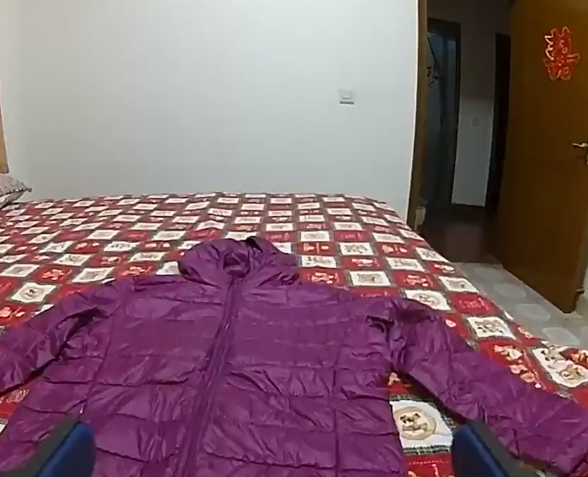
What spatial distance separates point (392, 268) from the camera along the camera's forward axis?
0.91 meters

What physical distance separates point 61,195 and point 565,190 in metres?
3.07

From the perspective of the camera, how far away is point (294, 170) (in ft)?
8.42

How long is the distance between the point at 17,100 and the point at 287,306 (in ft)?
8.32

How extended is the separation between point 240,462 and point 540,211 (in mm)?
2681

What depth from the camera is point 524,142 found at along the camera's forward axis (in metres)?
2.59

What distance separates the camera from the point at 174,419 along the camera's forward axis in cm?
40.3

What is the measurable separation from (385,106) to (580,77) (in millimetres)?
1225

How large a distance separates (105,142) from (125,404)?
7.596ft

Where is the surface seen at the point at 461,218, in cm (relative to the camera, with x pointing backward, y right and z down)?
(-425.7, 174.5, -24.3)

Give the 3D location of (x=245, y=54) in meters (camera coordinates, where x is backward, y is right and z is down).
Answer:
(-2.362, -0.267, -1.095)

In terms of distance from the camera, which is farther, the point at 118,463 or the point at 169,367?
the point at 169,367

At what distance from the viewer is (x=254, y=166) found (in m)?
2.53

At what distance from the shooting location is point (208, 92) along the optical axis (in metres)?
2.39

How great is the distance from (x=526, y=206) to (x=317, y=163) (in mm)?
1433

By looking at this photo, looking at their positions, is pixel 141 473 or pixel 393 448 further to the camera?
pixel 393 448

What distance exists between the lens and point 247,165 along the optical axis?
99.41 inches

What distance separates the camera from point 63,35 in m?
2.17

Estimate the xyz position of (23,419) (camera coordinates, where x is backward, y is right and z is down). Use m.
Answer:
(-0.378, -0.304, 0.193)

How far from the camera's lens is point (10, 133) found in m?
2.27

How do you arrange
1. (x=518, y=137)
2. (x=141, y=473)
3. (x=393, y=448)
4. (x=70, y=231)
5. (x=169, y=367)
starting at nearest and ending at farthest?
(x=141, y=473)
(x=393, y=448)
(x=169, y=367)
(x=70, y=231)
(x=518, y=137)

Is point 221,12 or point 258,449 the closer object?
point 258,449

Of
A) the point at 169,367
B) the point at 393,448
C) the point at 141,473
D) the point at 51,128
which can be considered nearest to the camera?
the point at 141,473
